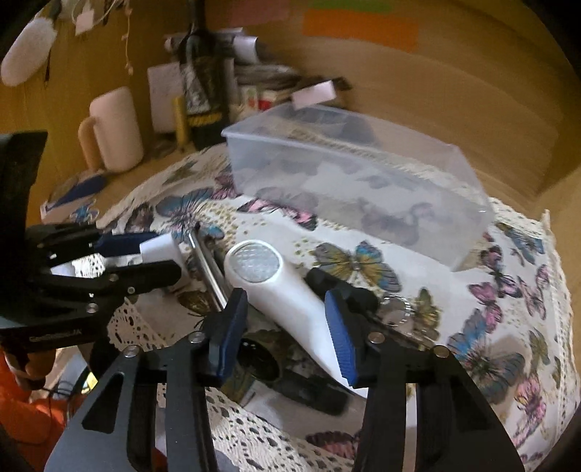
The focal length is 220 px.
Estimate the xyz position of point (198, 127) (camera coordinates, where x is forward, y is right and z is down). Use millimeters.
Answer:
(314, -140, -186)

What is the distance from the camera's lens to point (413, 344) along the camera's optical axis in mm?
130

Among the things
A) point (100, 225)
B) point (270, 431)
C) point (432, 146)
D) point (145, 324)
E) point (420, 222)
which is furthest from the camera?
point (432, 146)

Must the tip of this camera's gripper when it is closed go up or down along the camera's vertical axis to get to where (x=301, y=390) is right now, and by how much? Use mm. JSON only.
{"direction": "down", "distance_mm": 53}

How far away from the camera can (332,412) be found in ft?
0.337

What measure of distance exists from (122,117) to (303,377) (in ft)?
1.405

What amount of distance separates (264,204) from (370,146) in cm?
19.3

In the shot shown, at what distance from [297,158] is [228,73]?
0.248 metres

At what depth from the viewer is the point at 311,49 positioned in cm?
30.3

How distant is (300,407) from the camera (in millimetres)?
106

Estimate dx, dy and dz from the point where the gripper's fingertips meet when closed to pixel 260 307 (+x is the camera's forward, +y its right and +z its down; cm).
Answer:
(0.1, -1.5, 0.3)

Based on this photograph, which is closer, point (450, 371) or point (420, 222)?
point (450, 371)

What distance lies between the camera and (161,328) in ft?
0.443

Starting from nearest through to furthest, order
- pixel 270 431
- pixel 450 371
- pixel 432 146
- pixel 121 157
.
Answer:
pixel 450 371
pixel 270 431
pixel 432 146
pixel 121 157

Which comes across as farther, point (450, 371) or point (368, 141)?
point (368, 141)

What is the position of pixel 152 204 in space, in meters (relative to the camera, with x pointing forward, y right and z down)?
(0.220, -0.149, -0.042)

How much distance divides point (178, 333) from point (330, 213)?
0.166m

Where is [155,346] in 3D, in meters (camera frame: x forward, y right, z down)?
(0.124, -0.090, 0.073)

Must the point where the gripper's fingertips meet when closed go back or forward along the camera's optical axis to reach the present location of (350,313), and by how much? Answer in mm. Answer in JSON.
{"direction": "back", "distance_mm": 34}

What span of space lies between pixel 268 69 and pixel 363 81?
16.8 cm

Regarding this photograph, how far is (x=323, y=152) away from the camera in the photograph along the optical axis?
0.167 m

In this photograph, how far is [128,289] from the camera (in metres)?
0.104

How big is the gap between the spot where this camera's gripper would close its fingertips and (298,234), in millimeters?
86

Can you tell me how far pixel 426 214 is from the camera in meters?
0.160

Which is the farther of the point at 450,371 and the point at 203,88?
the point at 203,88

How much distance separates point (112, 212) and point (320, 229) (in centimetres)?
26.2

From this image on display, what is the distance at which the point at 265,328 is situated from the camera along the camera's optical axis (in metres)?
0.135
